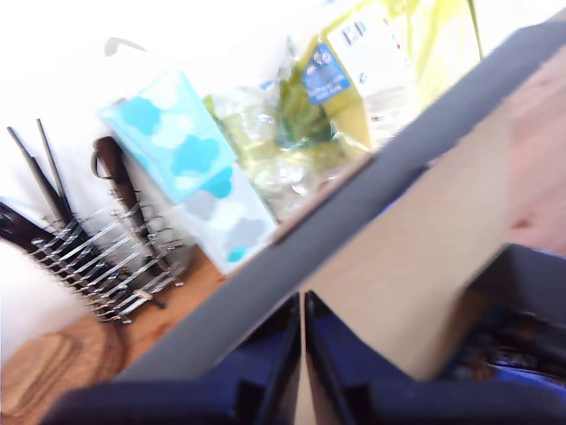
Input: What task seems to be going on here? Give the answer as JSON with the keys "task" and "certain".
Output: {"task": "unclear, perhaps moving around near kitchen items on a surface", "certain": false}
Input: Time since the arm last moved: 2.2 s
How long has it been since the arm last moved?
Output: 2.2 seconds
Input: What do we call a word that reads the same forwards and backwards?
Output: A word that reads the same in both directions is called a palindrome.
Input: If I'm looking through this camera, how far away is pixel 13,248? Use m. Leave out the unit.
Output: 0.515
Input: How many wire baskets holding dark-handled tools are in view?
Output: There is one wire basket holding dark-handled tools.
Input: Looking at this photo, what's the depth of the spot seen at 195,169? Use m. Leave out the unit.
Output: 0.473
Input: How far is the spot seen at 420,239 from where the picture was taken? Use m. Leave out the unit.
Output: 0.187
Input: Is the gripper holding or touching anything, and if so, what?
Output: Nothing that can be clearly seen
